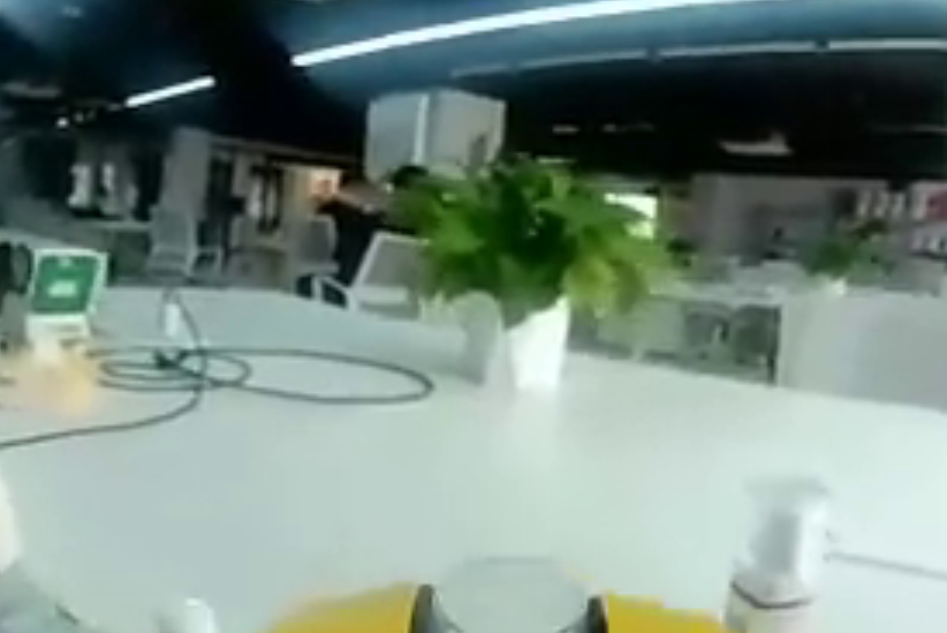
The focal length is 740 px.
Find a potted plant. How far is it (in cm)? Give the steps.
Pixel: (516, 240)
Edge pixels: (463, 307), (588, 178)
Apparent size = sqrt((588 - 463)^2 + (307 - 178)^2) = 180 px
Physical size ≈ 23.0 cm
Distance = focal length * physical size / apparent size = 740 * 23.0 / 180 = 94.6 cm
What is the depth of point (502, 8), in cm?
434.7
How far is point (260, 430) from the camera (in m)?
0.67
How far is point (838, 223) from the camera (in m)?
4.79
